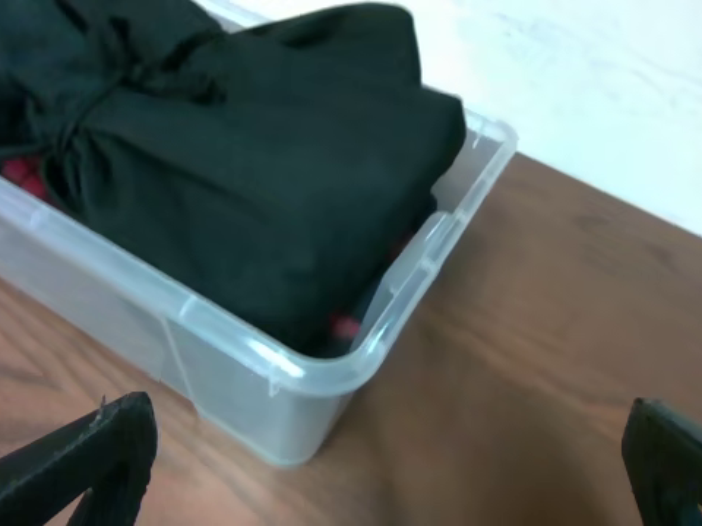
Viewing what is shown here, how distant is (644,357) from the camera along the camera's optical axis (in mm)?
392

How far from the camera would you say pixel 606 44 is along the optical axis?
0.497 metres

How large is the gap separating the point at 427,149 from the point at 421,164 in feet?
0.034

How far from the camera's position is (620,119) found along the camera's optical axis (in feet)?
1.729

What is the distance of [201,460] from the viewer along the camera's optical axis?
28.0cm

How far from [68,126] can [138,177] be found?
45 millimetres

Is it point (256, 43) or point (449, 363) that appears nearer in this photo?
point (256, 43)

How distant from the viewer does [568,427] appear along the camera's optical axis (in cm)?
33.2

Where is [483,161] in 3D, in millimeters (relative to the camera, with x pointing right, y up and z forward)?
(102, 78, 358)

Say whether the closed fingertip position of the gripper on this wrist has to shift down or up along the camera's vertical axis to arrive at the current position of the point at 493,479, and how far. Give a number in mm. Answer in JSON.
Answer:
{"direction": "down", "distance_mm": 105}

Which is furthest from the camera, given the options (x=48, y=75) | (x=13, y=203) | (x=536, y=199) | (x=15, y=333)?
(x=536, y=199)

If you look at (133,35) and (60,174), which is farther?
(133,35)

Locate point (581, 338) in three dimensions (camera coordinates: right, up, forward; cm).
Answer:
(20.0, -6.5, 39.6)

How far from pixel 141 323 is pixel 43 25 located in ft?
0.553

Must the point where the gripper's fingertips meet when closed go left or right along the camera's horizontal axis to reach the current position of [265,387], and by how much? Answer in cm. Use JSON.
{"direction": "left", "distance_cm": 4.3}

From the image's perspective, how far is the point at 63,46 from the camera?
0.262 m

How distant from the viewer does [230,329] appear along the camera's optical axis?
0.611 ft

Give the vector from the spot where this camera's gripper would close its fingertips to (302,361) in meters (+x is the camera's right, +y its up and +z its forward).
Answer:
(-0.025, -0.002, 0.085)

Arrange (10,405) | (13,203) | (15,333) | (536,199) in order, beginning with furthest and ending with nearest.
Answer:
(536,199), (15,333), (10,405), (13,203)

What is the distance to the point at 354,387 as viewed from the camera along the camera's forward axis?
0.183 meters

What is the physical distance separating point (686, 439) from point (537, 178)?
1.803 feet

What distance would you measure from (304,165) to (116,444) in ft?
0.621

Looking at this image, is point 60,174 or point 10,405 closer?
point 60,174

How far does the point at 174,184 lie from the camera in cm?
25.3

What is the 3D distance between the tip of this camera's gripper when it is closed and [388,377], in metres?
0.249

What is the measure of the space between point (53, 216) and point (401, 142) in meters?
0.175

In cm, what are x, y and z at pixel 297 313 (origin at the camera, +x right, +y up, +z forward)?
(-2.7, -2.6, 24.6)
